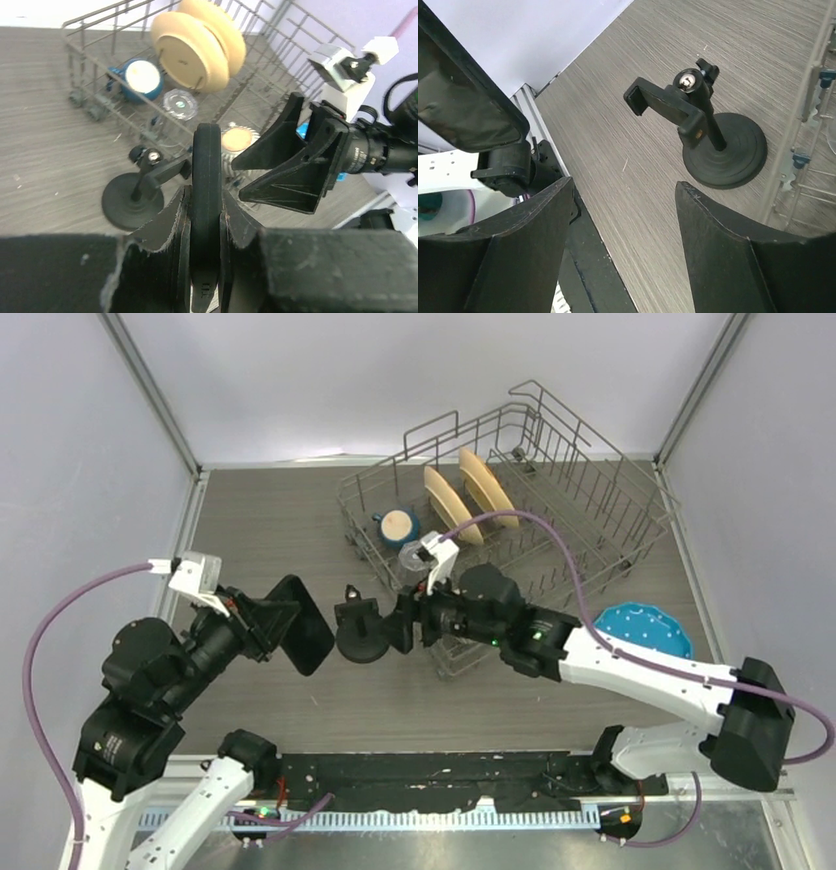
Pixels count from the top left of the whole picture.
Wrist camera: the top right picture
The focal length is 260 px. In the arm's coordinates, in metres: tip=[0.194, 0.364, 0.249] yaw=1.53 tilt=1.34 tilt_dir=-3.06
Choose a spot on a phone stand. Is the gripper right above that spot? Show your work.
Phone stand: pixel (724, 157)
Where the gripper would land: (708, 236)
Gap right in the picture ≈ 0.038 m
Gap up in the picture ≈ 0.097 m
Picture right, in the arm's axes = (cos(yaw), sin(yaw)) = (cos(1.53), sin(1.53)) = (0.041, 0.999)
Picture up, in the arm's axes = (-sin(yaw), cos(yaw)) = (-0.999, 0.041)
Move = gap right · picture right + gap up · picture up = 0.038 · (0.041, 0.999) + 0.097 · (-0.999, 0.041) = (-0.095, 0.042) m
Target = tip + move = (0.194, 0.364) + (-0.095, 0.042) = (0.099, 0.406) m
Distance to move = √((-0.095)² + 0.042²) = 0.104 m
Lined up (within 0.02 m)? 0.104 ≥ 0.02, so no
